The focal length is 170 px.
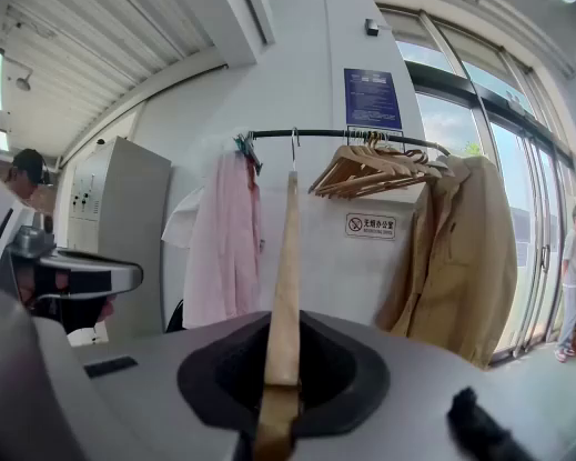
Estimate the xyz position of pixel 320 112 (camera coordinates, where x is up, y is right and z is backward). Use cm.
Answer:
(66.9, 18.5, -82.9)

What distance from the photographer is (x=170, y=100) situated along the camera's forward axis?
113.2 cm

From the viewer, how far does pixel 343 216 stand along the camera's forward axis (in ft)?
2.588

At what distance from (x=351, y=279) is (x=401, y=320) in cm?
29.3

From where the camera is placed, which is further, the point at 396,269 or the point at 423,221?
the point at 396,269

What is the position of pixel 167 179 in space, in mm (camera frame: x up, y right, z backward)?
(346, -821, -964)

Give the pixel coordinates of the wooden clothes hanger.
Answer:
[286, 268]

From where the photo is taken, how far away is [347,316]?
2.495 feet

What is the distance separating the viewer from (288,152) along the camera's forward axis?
2.799 feet

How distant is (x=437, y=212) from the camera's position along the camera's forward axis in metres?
0.508

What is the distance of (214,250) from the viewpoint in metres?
0.394

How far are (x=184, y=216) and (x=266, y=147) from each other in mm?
580

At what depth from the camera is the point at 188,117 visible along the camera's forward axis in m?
1.052

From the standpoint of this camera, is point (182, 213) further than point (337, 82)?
No

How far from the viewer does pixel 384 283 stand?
0.733 m

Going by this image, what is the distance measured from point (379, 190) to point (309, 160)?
404mm

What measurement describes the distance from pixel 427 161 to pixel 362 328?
526 millimetres

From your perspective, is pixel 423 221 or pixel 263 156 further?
pixel 263 156
